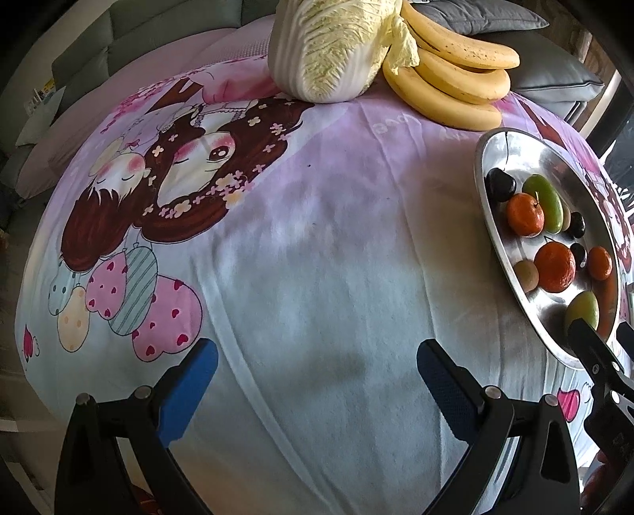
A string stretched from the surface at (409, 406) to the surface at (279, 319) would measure 4 inches.
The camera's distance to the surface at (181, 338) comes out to 5 inches.
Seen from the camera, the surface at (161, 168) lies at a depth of 8 inches.
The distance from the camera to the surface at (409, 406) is 5 inches.
